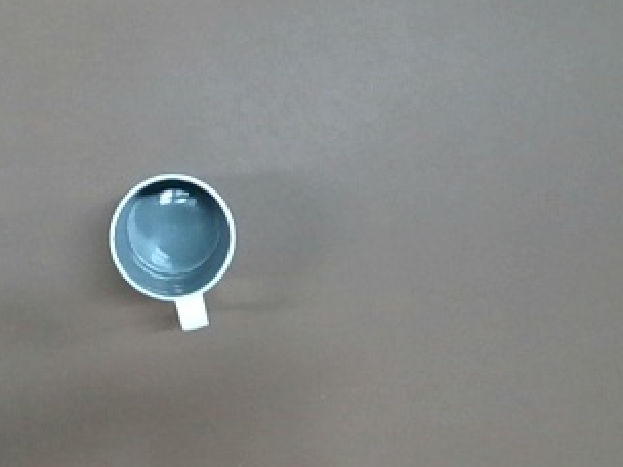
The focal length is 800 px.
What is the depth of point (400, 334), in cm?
62.0
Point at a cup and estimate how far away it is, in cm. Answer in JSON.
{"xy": [171, 228], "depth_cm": 60.8}
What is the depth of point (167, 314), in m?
0.617
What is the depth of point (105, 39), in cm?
59.9
